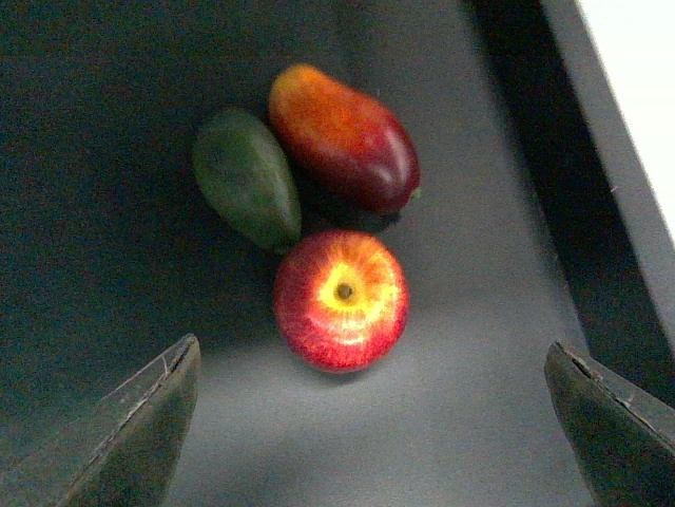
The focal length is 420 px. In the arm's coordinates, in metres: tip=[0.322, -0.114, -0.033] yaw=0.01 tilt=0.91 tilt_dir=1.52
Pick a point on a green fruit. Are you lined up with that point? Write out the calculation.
Green fruit: pixel (243, 173)
Spot straight below the gripper: (323, 400)
Offset right in the picture ≈ -0.055 m
Offset up in the picture ≈ 0.124 m
Picture right, in the arm's axes = (cos(yaw), sin(yaw)) = (cos(0.01), sin(0.01)) = (1.000, 0.010)
Picture up, in the arm's axes = (-sin(yaw), cos(yaw)) = (-0.010, 1.000)
Move = offset right · picture right + offset up · picture up = -0.055 · (1.000, 0.010) + 0.124 · (-0.010, 1.000) = (-0.056, 0.123) m
Target = tip + move = (0.322, -0.114) + (-0.056, 0.123) = (0.266, 0.009) m
Distance to move = √((-0.056)² + 0.123²) = 0.135 m
Lined up (within 0.02 m)? 0.135 ≥ 0.02, so no
